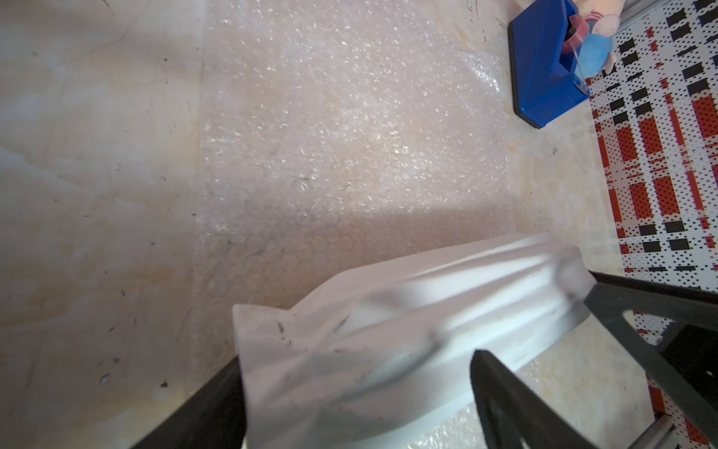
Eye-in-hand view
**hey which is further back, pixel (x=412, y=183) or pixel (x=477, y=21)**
pixel (x=477, y=21)

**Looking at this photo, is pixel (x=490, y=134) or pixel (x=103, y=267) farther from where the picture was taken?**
pixel (x=490, y=134)

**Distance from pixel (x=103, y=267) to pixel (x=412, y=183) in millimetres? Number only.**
198

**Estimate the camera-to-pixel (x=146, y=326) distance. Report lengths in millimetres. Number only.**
118

